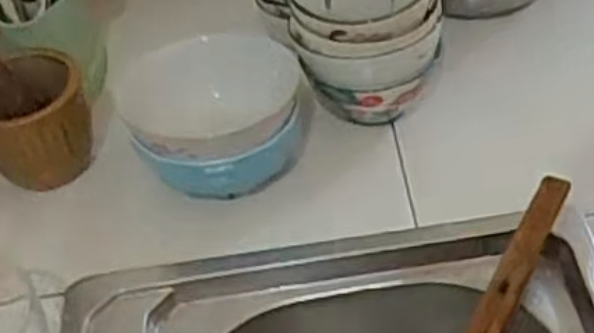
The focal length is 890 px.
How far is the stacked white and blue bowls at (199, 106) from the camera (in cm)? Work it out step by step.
Endpoints: (116, 113), (309, 113)
Real size ≈ 15.8 cm
Size in the image = 309 − 116 = 193 px
Distance from the camera = focal length × real size / size in the image = 890 × 15.8 / 193 = 72.9 cm
